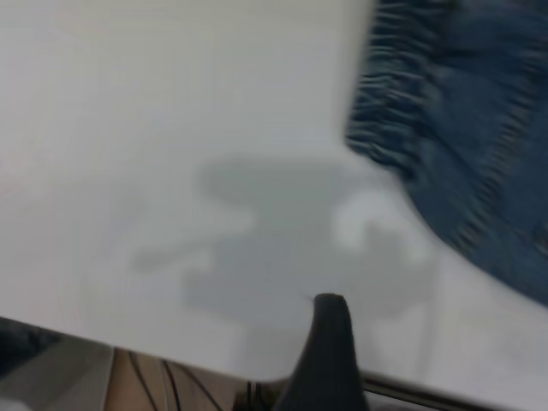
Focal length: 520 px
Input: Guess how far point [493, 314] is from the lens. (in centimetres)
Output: The depth is 32.7 centimetres.
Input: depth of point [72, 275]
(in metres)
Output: I'd say 0.316 metres.
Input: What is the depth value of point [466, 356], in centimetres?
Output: The depth is 32.4 centimetres.
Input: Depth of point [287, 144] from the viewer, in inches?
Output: It's about 13.0 inches away.
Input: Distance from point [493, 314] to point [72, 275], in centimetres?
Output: Somewhere around 25.7 centimetres.
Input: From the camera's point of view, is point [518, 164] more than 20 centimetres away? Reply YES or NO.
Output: YES
